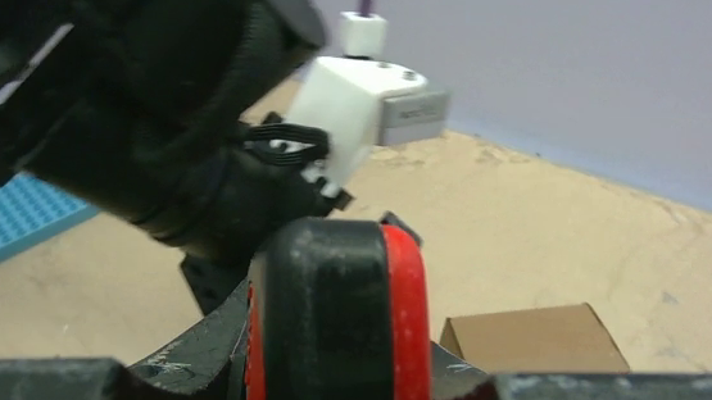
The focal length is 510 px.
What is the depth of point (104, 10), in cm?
15.0
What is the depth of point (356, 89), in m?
0.23
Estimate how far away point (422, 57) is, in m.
0.76
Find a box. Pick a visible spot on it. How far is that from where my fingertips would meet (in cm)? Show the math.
Where the fingertips would meet: pixel (306, 278), depth ≈ 14.9 cm
Box: pixel (562, 339), depth ≈ 35.4 cm
Forward = object depth - fingertip depth = 35.4 - 14.9 = 20.5 cm
Right of the fingertips ≈ 17.9 cm
Down from the fingertips ≈ 6.8 cm
Straight-line distance = sqrt(forward^2 + right^2 + down^2) = sqrt(20.5^2 + 17.9^2 + 6.8^2) = 28.1 cm
